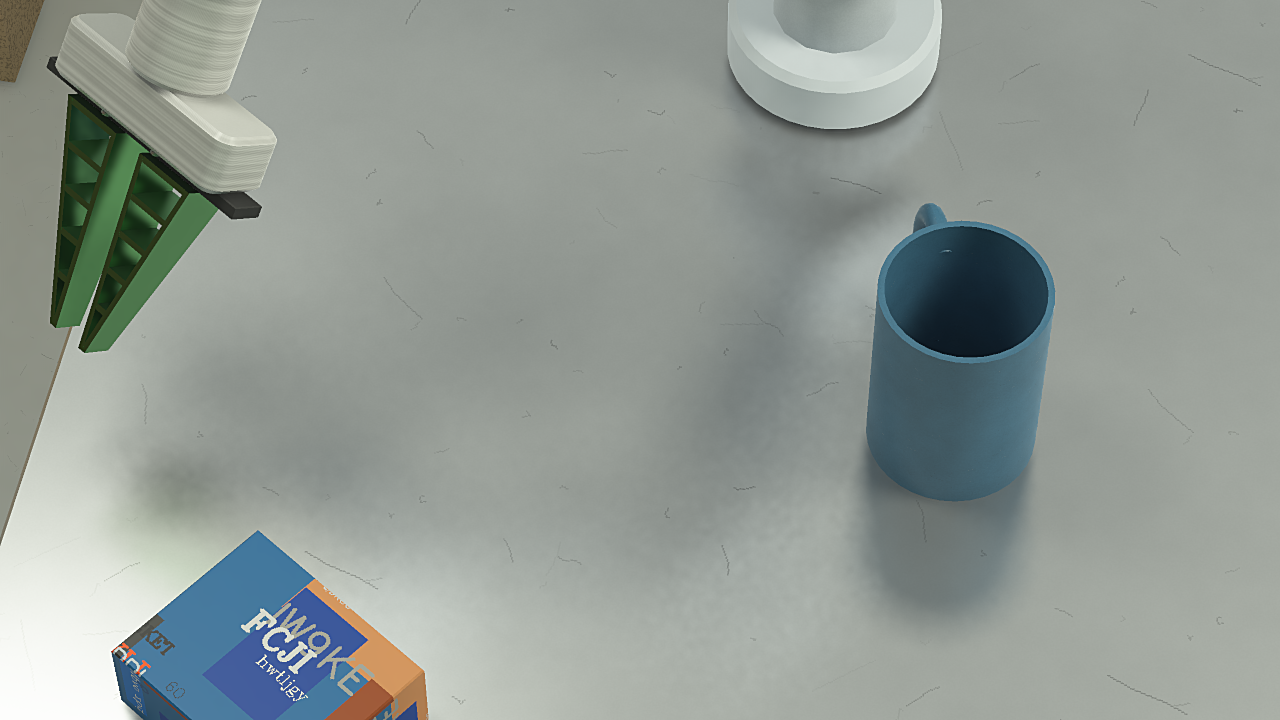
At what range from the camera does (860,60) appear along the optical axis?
6.187 feet

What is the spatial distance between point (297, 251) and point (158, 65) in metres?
0.22

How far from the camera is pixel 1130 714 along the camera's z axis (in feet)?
5.63

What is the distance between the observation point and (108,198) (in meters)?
1.71

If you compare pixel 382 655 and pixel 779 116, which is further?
pixel 779 116

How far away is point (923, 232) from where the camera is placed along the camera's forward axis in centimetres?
173.5

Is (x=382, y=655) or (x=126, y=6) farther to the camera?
(x=126, y=6)

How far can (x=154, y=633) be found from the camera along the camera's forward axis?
1.69 meters

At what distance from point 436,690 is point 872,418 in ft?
0.77

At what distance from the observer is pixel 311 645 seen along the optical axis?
1.69m

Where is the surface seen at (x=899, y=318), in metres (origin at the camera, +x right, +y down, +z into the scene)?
(0.117, -0.019, 1.774)

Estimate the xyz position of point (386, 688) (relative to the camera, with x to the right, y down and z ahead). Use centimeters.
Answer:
(-10.8, 14.0, 167.4)

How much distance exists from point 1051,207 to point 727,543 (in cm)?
24.7

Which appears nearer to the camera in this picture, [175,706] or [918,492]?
[175,706]

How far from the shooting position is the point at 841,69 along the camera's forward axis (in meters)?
1.88

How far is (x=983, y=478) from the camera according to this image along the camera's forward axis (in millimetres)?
1769

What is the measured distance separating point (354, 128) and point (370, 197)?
4.3 centimetres

